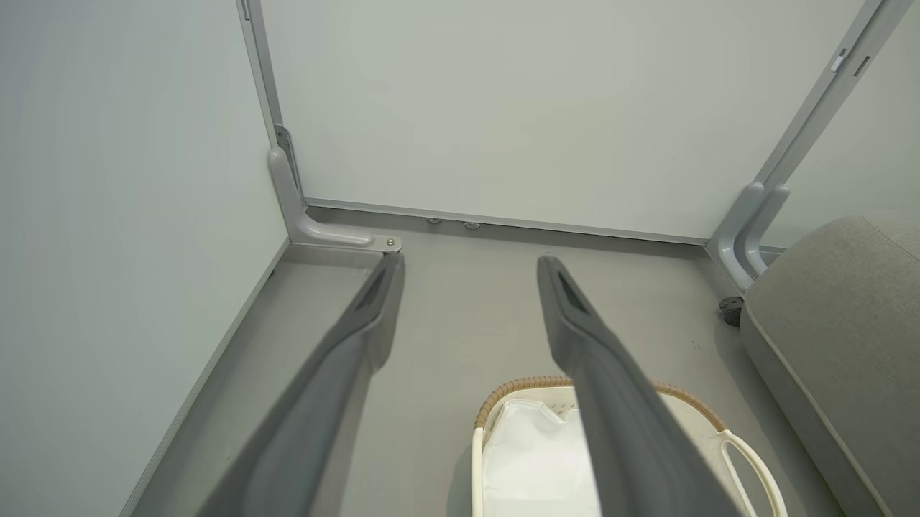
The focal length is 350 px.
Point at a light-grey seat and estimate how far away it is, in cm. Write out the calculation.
Position in the image: (831, 302)
Opposite edges: (830, 223), (830, 487)
Span in the image = 487 − 223 = 264 px
Physical span ≈ 37.2 cm
Distance = focal length × physical span ÷ span in the image = 350 × 37.2 ÷ 264 = 49.3 cm
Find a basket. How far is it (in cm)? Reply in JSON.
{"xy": [548, 390], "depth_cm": 41.9}
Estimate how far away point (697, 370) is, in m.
0.626
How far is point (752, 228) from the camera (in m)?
0.776
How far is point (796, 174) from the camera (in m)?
0.706
